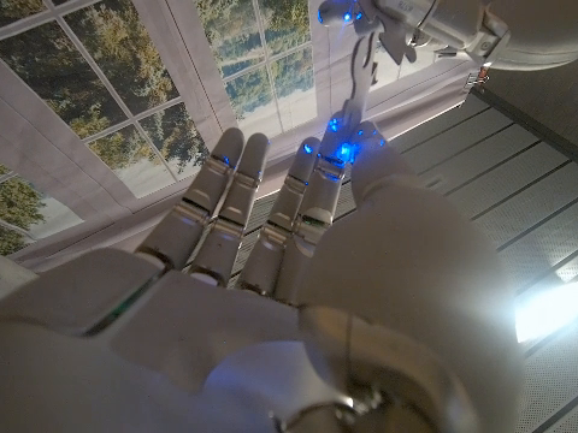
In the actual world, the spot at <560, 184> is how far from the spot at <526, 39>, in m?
Estimated: 2.054 meters.
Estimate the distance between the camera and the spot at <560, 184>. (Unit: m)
The camera is 1.589 meters from the spot at <560, 184>.
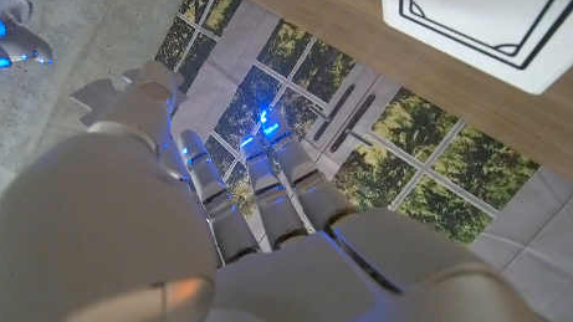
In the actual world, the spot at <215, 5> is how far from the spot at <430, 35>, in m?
Estimated: 0.751 meters.
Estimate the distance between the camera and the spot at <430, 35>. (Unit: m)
The camera is 0.228 meters from the spot at <430, 35>.
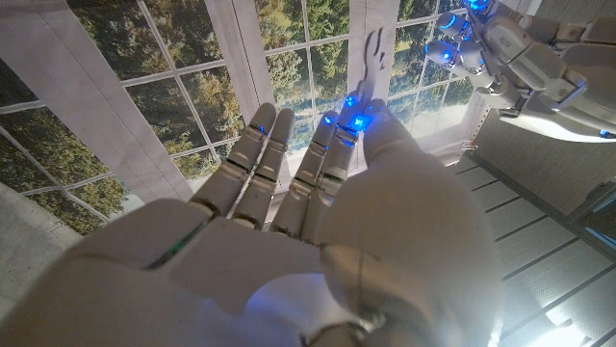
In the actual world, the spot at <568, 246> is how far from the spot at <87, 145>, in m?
Estimated: 2.524 meters.
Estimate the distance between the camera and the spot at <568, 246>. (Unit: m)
The camera is 1.463 meters from the spot at <568, 246>.
